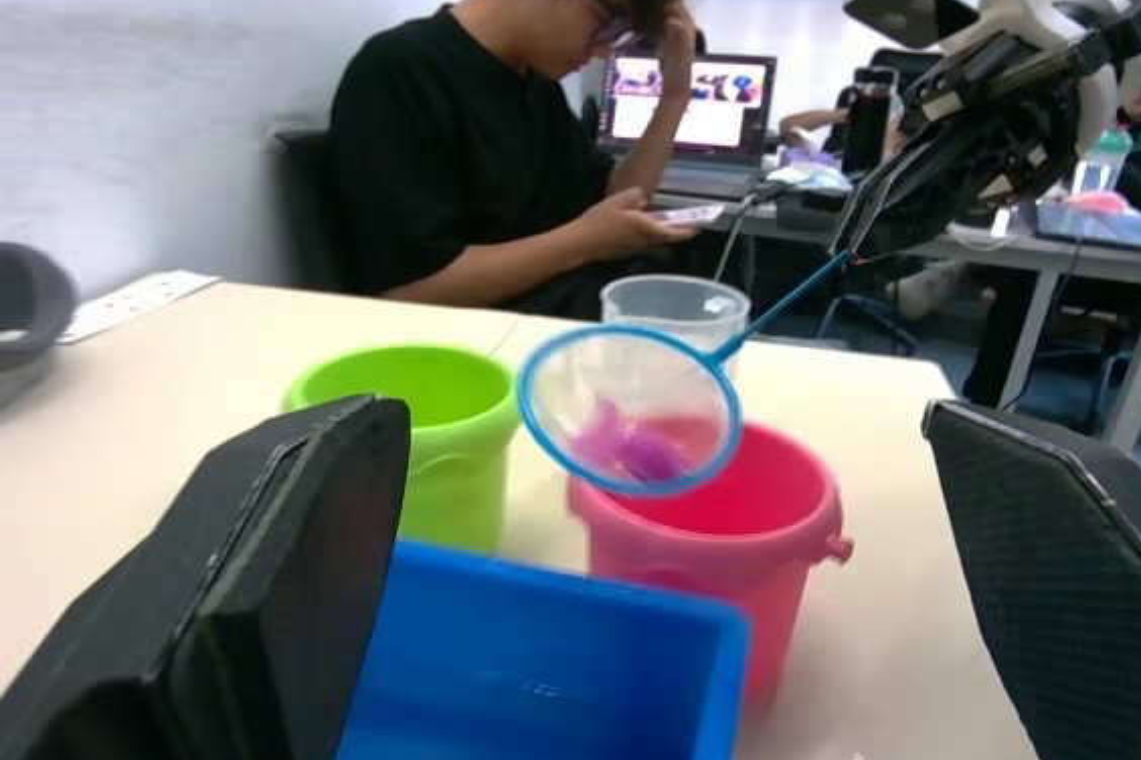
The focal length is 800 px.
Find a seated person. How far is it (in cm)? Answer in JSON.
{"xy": [496, 148], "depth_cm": 99.1}
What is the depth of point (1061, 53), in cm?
27.5
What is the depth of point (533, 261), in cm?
100.9
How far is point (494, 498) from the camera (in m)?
0.401
